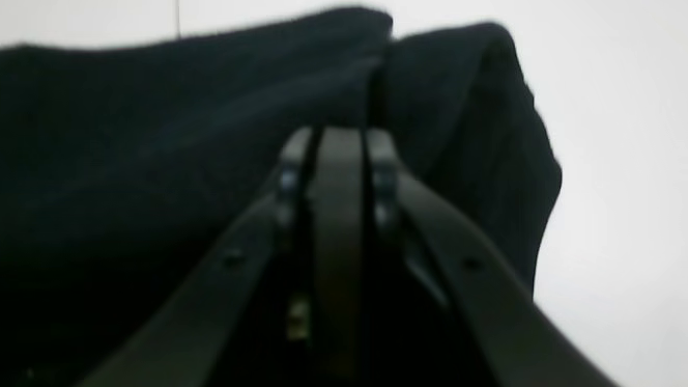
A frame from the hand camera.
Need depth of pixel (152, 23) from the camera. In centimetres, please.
24.0 centimetres

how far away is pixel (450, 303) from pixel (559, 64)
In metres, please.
0.160 metres

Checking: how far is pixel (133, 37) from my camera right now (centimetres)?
24.0 centimetres

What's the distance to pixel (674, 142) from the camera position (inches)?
7.9 inches

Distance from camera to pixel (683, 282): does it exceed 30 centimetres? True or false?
false

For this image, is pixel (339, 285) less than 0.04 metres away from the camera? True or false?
false

